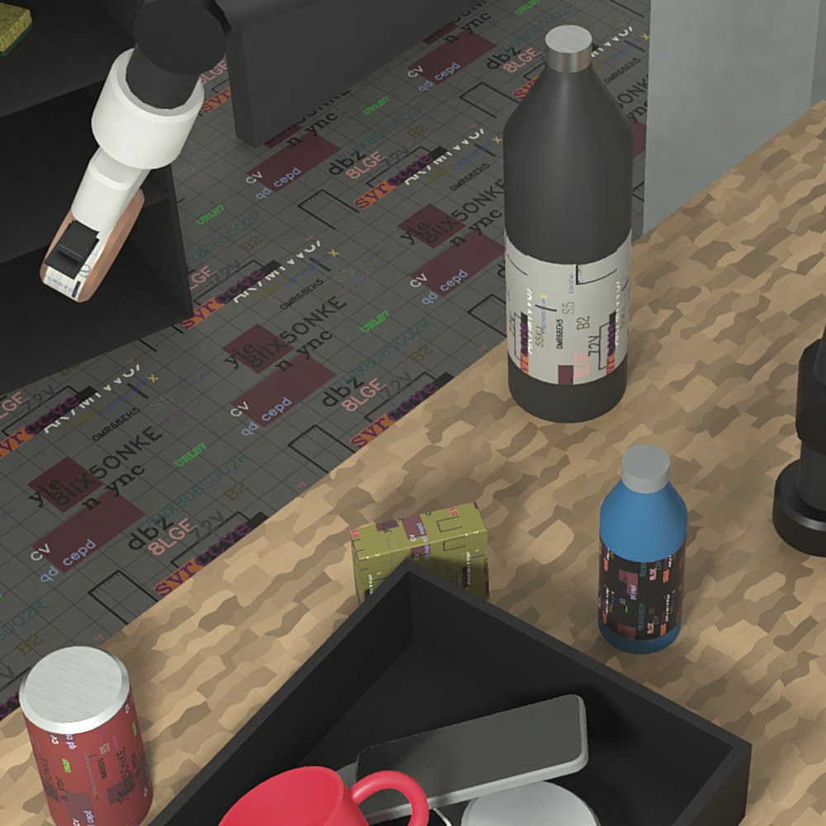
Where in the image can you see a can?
(87, 738)

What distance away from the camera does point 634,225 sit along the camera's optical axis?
3.010 meters

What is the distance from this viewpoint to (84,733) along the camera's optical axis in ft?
4.441

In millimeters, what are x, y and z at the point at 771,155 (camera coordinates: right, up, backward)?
(293, 210, -1879)

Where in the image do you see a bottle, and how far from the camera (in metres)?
[642,555], 1.452 metres

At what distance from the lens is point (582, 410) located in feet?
5.469

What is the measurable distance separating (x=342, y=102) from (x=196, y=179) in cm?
25.2

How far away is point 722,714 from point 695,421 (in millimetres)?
264

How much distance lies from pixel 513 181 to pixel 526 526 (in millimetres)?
244

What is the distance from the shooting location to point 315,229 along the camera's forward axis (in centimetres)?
303.3

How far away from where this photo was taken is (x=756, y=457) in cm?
164.4

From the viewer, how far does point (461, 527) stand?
1513mm

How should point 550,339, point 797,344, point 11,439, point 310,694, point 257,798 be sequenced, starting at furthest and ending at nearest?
point 11,439 → point 797,344 → point 550,339 → point 310,694 → point 257,798

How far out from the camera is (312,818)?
1341 millimetres

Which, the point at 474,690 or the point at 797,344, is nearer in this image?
the point at 474,690

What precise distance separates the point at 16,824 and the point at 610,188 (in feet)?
1.853

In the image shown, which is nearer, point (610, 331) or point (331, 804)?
point (331, 804)

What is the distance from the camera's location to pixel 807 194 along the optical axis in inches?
72.55

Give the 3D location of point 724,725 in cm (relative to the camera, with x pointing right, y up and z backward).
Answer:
(20.1, -20.1, -147.9)
